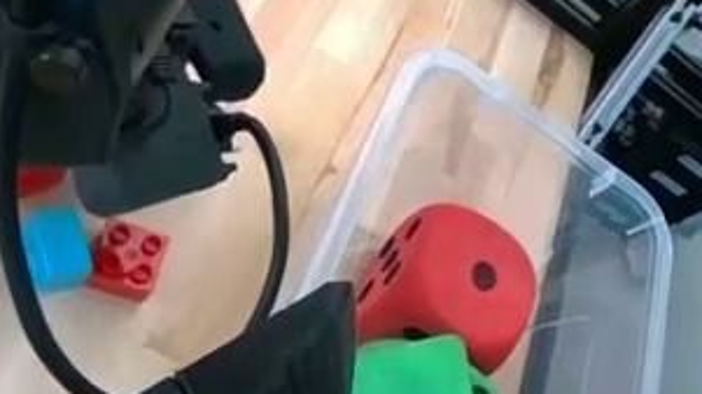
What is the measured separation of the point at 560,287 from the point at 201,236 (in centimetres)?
23.2

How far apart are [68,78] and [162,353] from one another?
23.6 centimetres

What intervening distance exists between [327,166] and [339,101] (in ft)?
0.17

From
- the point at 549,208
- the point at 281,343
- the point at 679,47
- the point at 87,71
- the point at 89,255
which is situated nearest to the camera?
the point at 281,343

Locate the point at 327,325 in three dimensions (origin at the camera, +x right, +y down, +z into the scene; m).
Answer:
(-0.002, 0.015, 0.093)

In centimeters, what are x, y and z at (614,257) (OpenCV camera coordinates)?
(16.4, 3.8, 45.2)

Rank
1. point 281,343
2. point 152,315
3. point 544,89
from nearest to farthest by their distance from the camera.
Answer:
1. point 281,343
2. point 152,315
3. point 544,89

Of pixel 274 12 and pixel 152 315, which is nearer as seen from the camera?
pixel 152 315

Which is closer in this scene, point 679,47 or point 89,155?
point 89,155

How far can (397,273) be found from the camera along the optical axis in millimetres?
426

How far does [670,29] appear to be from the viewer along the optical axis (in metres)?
0.61

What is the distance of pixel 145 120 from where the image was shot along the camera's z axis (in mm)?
304

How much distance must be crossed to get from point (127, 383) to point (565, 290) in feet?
0.88

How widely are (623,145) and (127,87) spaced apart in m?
0.63

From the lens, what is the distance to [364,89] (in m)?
0.54

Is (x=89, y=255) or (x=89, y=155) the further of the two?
(x=89, y=255)

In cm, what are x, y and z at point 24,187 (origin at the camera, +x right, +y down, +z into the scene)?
(-15.7, -0.5, 40.4)

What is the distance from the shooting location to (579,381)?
432 millimetres

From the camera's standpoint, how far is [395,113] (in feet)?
1.17

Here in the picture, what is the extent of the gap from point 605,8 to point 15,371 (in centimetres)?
55.9

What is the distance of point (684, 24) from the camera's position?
0.60 m

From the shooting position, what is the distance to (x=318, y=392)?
0.296ft

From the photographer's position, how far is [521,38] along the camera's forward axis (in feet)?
2.11
